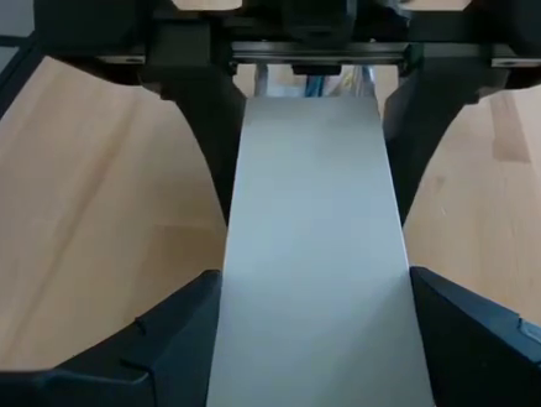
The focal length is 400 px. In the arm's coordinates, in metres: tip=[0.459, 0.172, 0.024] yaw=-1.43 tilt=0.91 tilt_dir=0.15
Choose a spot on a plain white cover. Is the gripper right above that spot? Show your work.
Plain white cover: at (320, 377)
Going straight down, the gripper lands at: (330, 288)
Error right in the image: about -0.004 m
Error up in the image: about -0.025 m
Image right, in the arm's axes = (cos(yaw), sin(yaw)) = (cos(-1.43), sin(-1.43)) = (0.140, -0.990)
Image up, in the arm's axes = (-sin(yaw), cos(yaw)) = (0.990, 0.140)
Move = error right * image right + error up * image up = -0.004 * (0.140, -0.990) + (-0.025) * (0.990, 0.140) = (-0.025, 0.000) m
Goal = tip + move = (0.459, 0.172) + (-0.025, 0.000) = (0.434, 0.172) m
Distance to move = sqrt((-0.025)^2 + 0.000^2) = 0.025 m
Lined up (within 0.02 m)? 0.025 >= 0.02, so no
